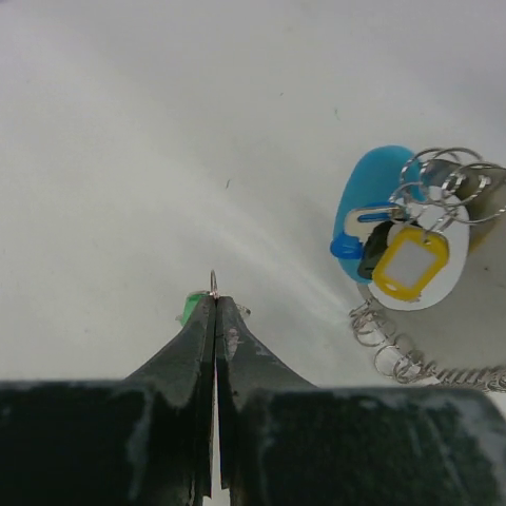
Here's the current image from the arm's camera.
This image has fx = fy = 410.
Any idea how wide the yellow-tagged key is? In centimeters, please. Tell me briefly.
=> Probably around 2.2 cm.
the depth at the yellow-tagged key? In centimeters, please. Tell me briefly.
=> About 16.9 cm from the camera.
